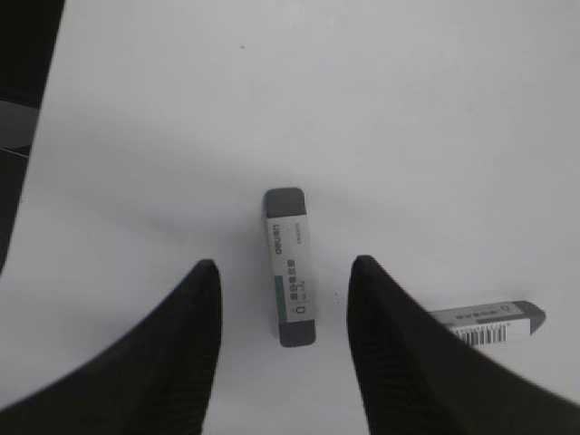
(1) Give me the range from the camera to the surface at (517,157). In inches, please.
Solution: 7.1 inches.
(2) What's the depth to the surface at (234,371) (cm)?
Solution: 19.7 centimetres.
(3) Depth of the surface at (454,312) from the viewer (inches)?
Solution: 7.5 inches.
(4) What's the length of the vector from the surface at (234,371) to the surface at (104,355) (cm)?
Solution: 13.0 centimetres.
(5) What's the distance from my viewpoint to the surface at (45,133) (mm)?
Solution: 175 millimetres.
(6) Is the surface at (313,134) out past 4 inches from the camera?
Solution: Yes.
